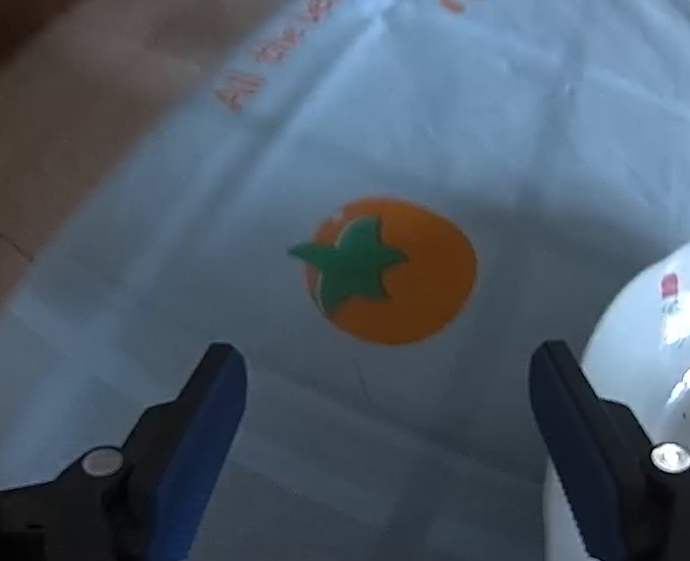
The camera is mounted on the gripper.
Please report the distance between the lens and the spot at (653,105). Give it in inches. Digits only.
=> 8.5
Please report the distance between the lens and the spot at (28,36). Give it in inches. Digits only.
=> 58.3
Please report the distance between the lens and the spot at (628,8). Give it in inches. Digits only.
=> 10.1
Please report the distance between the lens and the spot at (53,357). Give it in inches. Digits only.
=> 6.0
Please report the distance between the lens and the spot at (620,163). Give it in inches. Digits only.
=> 7.8
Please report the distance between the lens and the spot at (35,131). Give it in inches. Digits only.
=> 51.1
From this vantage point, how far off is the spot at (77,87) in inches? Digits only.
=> 54.2
